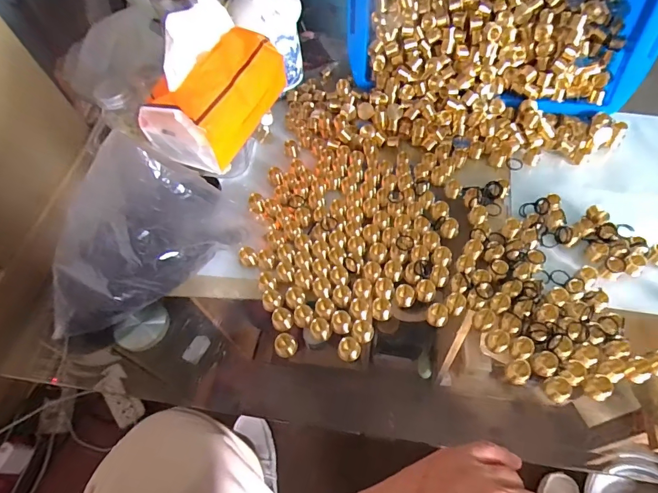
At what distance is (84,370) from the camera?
0.891 meters

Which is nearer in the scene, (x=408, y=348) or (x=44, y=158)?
(x=408, y=348)

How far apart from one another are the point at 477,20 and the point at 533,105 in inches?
5.15

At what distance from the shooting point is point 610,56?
47.0 cm

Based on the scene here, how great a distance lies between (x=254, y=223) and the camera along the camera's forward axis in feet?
1.448

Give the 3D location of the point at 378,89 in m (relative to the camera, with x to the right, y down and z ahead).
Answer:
(0.068, -0.214, 0.535)

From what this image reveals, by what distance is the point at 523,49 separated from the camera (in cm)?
48.5

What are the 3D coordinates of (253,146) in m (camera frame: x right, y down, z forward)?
(-0.098, -0.132, 0.530)

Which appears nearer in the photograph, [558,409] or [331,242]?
[331,242]

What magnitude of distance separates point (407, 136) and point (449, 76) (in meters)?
0.096

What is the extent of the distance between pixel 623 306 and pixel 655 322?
20.3 centimetres

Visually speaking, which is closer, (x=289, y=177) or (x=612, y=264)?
(x=612, y=264)

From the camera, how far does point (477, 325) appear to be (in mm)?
386

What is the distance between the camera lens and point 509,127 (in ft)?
1.624

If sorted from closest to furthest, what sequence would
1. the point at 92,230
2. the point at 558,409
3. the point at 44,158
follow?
the point at 92,230, the point at 558,409, the point at 44,158

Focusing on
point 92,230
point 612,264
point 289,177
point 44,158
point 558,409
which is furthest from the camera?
point 44,158

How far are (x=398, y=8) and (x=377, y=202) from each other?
0.264 meters

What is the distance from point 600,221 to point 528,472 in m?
0.515

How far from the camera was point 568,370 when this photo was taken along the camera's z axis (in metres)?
0.348

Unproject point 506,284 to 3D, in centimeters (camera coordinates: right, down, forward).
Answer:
(17.9, 3.8, 39.4)

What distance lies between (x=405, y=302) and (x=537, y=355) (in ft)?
0.423

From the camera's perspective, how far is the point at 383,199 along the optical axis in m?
0.465

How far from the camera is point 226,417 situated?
773mm
